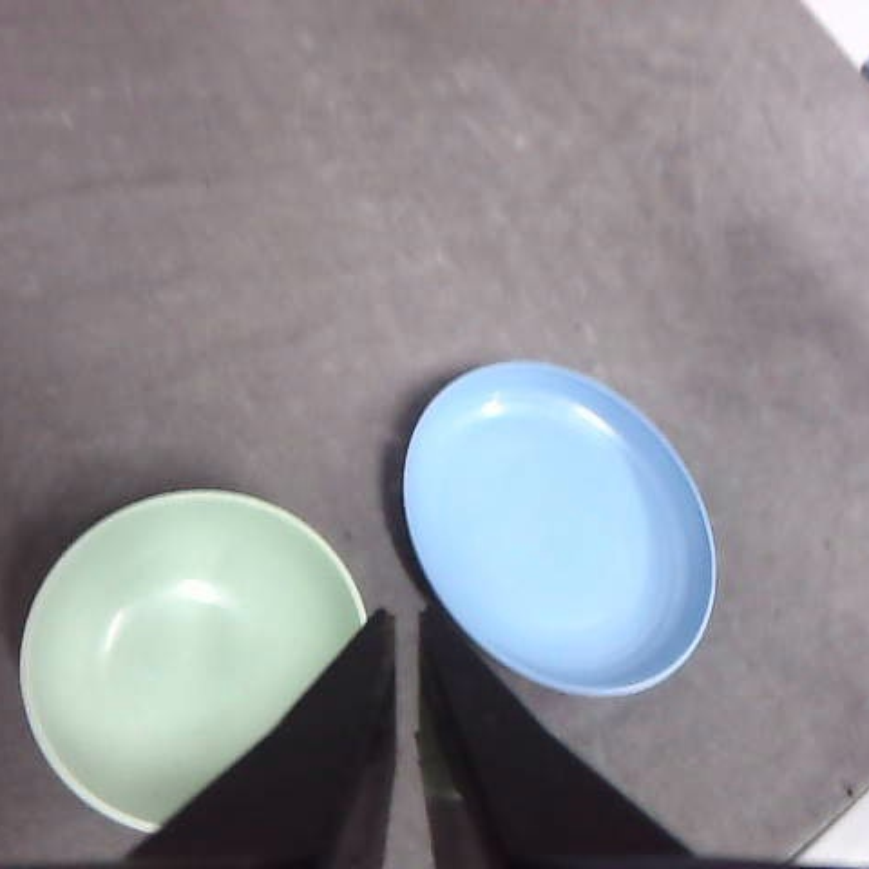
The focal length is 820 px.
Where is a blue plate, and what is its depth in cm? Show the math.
Pixel: (562, 534)
Edge pixels: (438, 393), (682, 663)
Apparent span = sqrt((682 - 438)^2 + (663 - 393)^2) = 364 px
Actual span ≈ 20.0 cm
Depth = focal length * actual span / apparent span = 820 * 20.0 / 364 = 45.1 cm
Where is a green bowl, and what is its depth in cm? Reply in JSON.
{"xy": [200, 607], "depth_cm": 38.9}
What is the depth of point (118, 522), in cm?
34.3
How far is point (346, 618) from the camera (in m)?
0.385
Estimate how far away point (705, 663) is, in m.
0.488
